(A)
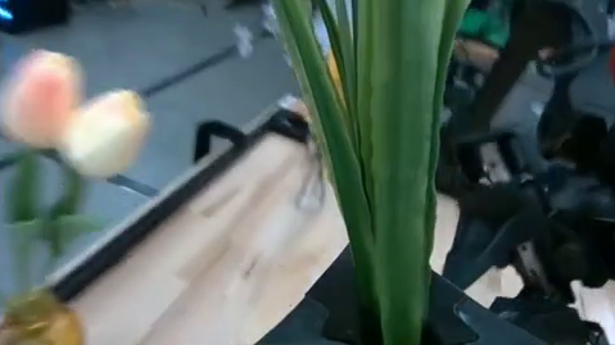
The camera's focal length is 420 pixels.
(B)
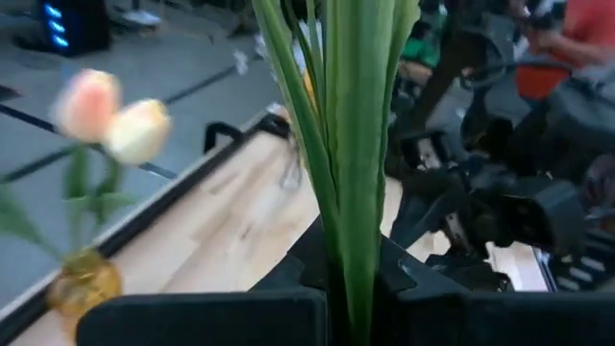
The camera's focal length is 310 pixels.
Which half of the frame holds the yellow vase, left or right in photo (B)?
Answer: left
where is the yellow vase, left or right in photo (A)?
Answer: left
